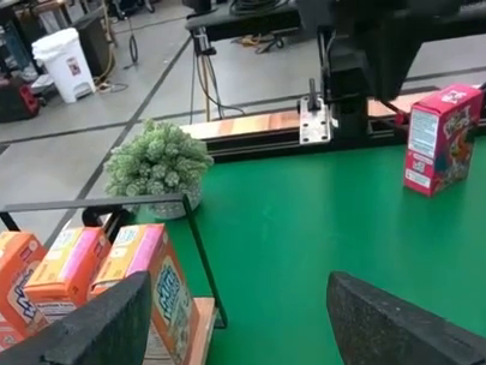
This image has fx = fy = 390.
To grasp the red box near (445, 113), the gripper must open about eight centimetres.
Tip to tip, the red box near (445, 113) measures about thirteen centimetres.
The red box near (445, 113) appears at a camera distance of forty-three centimetres.
